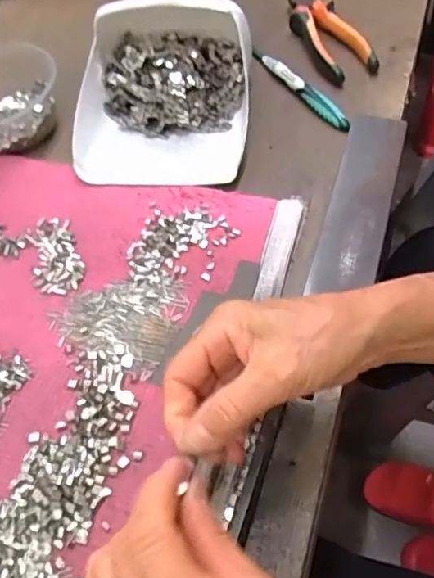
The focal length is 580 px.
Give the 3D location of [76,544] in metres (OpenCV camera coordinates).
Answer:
(-0.081, 0.147, 0.355)

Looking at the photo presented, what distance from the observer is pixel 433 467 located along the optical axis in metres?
1.016

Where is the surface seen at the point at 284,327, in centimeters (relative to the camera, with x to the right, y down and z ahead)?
(3.5, 1.9, 29.7)

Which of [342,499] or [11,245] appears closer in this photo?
[11,245]

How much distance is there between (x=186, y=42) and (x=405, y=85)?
21.6 centimetres

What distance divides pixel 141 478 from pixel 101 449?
3.2 centimetres

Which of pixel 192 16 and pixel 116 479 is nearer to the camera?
pixel 116 479

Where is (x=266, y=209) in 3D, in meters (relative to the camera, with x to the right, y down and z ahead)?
(0.041, -0.065, 0.469)

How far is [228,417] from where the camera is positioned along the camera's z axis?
289 mm

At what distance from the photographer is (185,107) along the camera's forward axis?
0.529 meters

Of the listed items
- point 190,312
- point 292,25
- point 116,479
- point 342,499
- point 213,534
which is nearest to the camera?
point 213,534

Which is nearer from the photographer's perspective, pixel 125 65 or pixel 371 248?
pixel 371 248

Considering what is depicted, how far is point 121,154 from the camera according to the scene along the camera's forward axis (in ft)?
1.722

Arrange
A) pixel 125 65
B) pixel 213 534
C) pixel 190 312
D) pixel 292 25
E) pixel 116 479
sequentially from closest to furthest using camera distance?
1. pixel 213 534
2. pixel 116 479
3. pixel 190 312
4. pixel 125 65
5. pixel 292 25

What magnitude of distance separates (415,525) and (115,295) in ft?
2.523

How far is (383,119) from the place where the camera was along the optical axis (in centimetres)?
51.6

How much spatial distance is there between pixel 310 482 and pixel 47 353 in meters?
0.202

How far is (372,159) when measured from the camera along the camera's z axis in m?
0.493

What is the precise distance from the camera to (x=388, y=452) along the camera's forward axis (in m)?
1.043

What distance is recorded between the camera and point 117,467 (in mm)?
375

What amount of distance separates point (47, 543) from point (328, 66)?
18.32 inches

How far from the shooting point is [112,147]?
1.700ft

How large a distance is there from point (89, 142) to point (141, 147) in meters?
0.047
